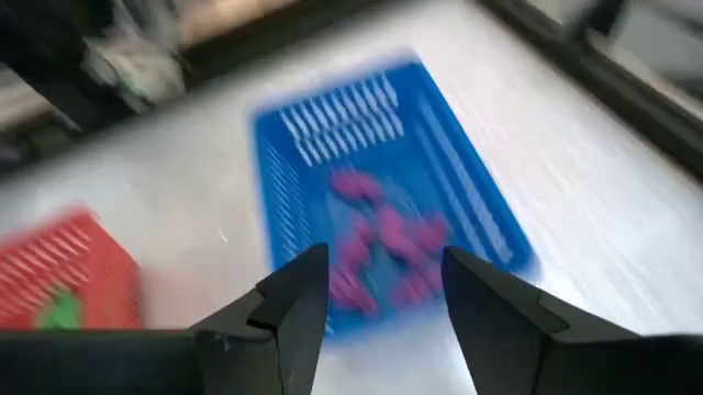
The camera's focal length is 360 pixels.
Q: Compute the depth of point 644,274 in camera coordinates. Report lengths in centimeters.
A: Approx. 19.8 cm.
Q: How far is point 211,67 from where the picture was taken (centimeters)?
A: Approx. 35.0 cm.
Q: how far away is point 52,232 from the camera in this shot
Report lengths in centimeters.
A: Approx. 22.5 cm.
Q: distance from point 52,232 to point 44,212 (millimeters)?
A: Approx. 109 mm.
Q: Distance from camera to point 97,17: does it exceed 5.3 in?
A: Yes.
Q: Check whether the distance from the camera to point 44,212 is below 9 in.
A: No.
